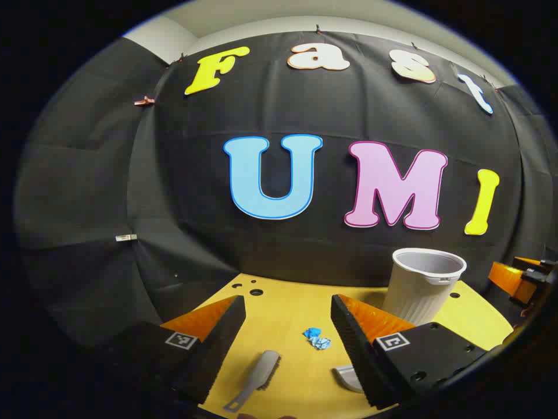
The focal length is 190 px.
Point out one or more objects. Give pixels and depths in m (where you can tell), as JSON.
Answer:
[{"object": "yellow wooden table", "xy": [290, 302], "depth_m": 0.569}, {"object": "grey dustpan", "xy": [346, 378]}, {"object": "garbage bin", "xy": [422, 288], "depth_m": 0.281}, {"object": "small broom", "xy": [261, 378]}, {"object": "trash", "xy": [316, 340], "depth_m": 0.356}]

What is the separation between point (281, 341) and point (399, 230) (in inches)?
20.43

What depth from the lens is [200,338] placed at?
7.2 centimetres

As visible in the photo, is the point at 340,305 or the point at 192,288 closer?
the point at 340,305

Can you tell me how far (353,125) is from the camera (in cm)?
46.4

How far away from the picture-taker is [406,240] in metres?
0.508

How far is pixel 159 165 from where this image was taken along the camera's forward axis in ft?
2.187

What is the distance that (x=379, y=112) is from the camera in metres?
0.427

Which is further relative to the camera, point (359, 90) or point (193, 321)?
point (359, 90)

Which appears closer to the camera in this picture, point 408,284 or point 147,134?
point 408,284

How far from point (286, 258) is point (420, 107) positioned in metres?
0.769

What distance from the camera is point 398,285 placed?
0.352m

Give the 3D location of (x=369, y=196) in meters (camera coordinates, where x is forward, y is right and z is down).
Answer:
(0.505, 0.270, -0.043)

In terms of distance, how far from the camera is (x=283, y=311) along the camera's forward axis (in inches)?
20.42

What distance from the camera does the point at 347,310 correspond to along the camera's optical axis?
10.8cm

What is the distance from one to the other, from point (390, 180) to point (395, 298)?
1.248 ft

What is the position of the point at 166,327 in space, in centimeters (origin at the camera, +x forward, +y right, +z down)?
(7.6, -7.1, 8.1)

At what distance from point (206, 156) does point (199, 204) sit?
0.673ft
